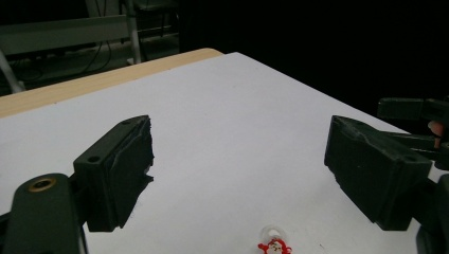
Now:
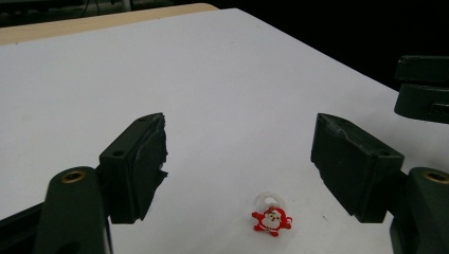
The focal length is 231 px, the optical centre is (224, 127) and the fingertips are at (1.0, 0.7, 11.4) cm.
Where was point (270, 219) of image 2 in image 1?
[273, 249]
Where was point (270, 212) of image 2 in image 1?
[273, 243]
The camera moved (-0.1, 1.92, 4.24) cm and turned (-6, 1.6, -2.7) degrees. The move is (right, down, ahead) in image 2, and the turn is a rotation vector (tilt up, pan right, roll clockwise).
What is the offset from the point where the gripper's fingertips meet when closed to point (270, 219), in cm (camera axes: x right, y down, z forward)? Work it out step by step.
Same point in image 1: (273, 249)
Lens distortion: small
Without the rotation = (273, 249) rotated by (6, -1.6, 2.7) degrees = (259, 221)
Disparity in x = 259 - 270 = -11 px
Pixels from centre = 259 - 224 = 35 px
Depth = (focal length · move right - pixels from centre · move ahead) / disparity = (231 · (-0.1) - 35 · 4.24) / (-11) = (-23.1 - 148.4) / (-11) = -171.5 / (-11) = 15.6 cm
Right of the camera = (x - centre x) · depth / focal length = (270 - 224) · 15.6 / 231 = 3.1 cm
Down from the camera = (y - centre y) · depth / focal length = (219 - 127) · 15.6 / 231 = 6.2 cm
From the fingertips = (right, down, depth) - fingertips = (3.1, 6.2, 15.6) - (1.0, 0.7, 11.4) = (2.1, 5.5, 4.2) cm
Would closing now pinch that exact spot? no
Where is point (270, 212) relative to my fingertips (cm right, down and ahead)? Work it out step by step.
Same point in image 1: (273, 243)
Lens distortion: small, but there's too little parallax to triangulate reliably
Depth ≈ 15.9 cm
Right of the camera = (x - centre x) · depth / focal length = (270 - 224) · 15.9 / 231 = 3.2 cm
Down from the camera = (y - centre y) · depth / focal length = (212 - 127) · 15.9 / 231 = 5.9 cm
From the fingertips = (right, down, depth) - fingertips = (3.2, 5.9, 15.9) - (1.0, 0.7, 11.4) = (2.2, 5.2, 4.5) cm
Would closing now pinch that exact spot? no
